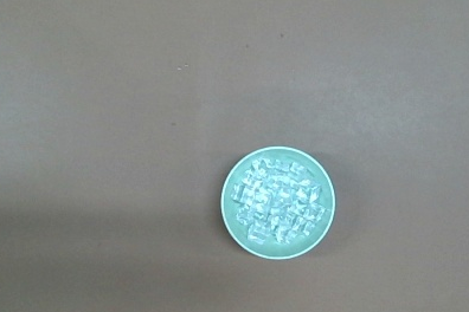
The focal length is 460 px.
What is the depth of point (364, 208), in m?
0.59
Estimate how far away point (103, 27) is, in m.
0.58
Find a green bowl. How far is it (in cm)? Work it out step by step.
Location: (270, 249)
Endpoints: (222, 203), (334, 203)
Size in the image = 334 - 222 = 112 px
Physical size ≈ 13.6 cm
Distance from the camera = focal length · physical size / size in the image = 460 · 13.6 / 112 = 55.9 cm
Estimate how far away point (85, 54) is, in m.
0.58
